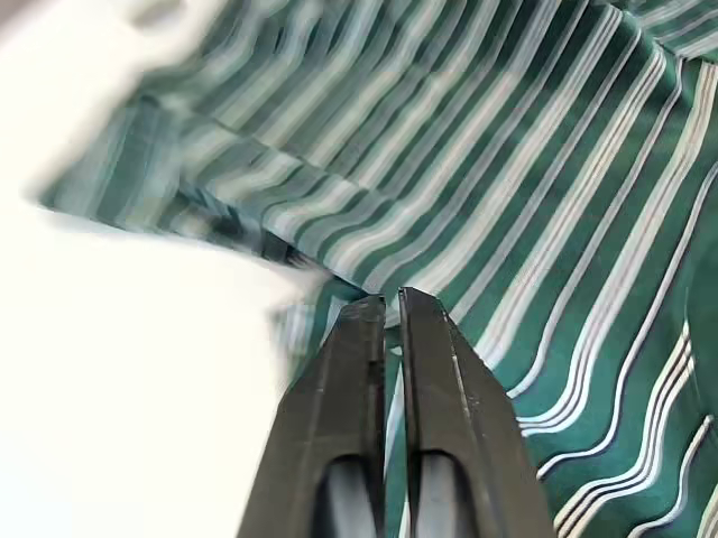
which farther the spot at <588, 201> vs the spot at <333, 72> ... spot at <333, 72>
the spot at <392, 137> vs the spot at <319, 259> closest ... spot at <319, 259>
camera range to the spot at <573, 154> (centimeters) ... 20.8
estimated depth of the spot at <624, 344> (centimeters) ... 16.5
